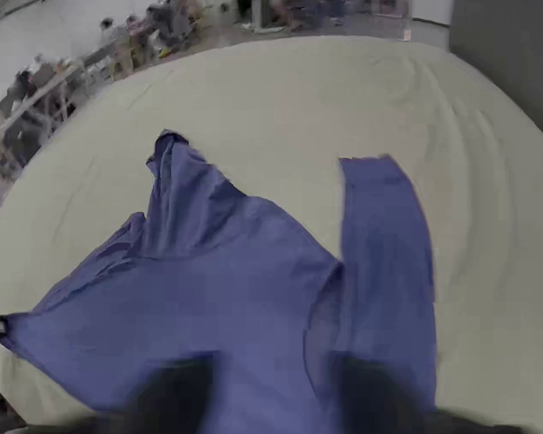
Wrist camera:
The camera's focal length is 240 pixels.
1. Which is at a greater distance from the camera, pixel (295, 302) or pixel (314, 379)?
Pixel (295, 302)
2. Please tell me the depth of pixel (281, 48) as seen from the camera.
About 80.7 centimetres
3. Which one's further back, pixel (440, 147) or pixel (108, 291)?
Pixel (440, 147)
